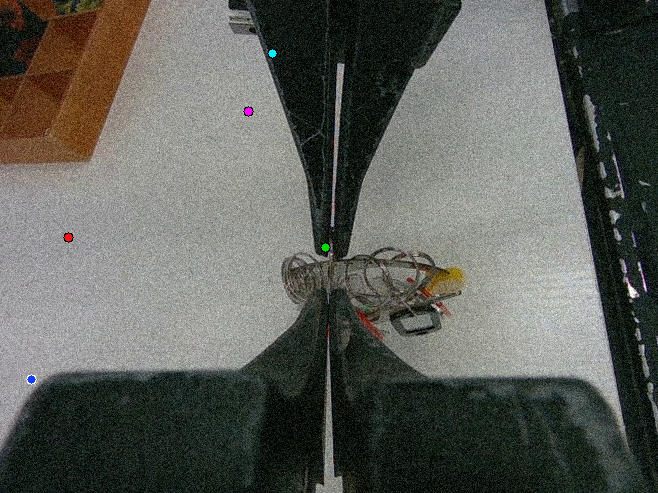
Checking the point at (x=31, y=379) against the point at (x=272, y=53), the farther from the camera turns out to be the point at (x=31, y=379).
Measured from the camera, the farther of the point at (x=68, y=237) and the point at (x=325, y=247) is the point at (x=68, y=237).
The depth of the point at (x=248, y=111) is 39.0 cm.
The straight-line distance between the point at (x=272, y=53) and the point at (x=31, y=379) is 41.6 cm.
